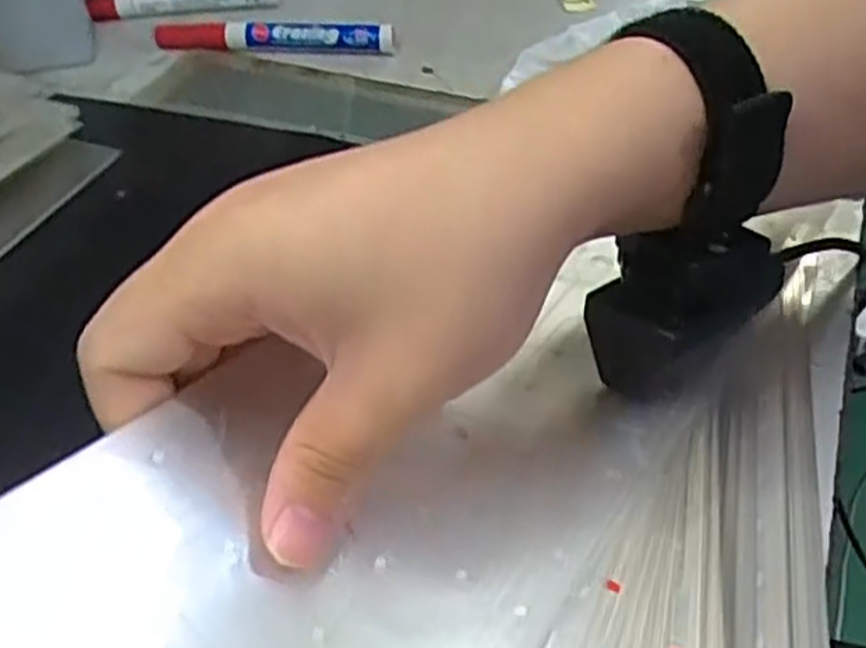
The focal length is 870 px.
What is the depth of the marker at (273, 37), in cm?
50.1
